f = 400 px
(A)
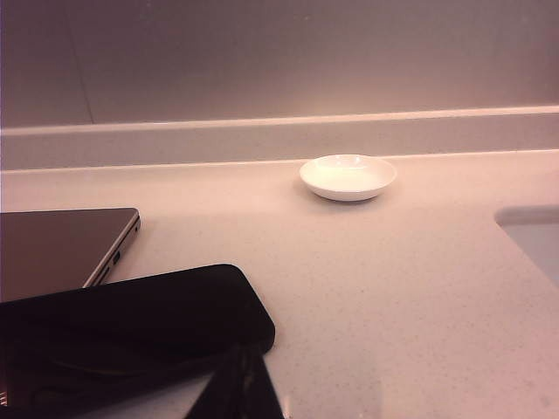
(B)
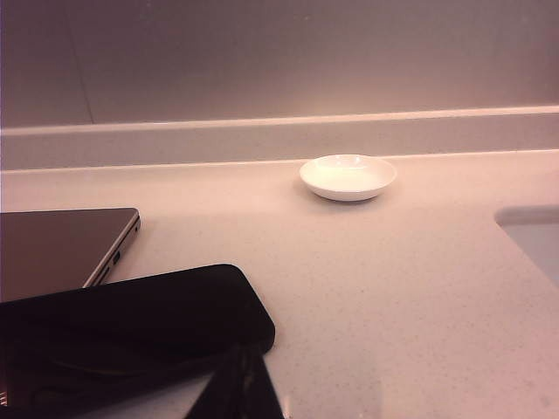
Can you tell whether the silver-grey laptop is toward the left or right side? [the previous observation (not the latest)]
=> left
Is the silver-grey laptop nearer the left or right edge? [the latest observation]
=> left
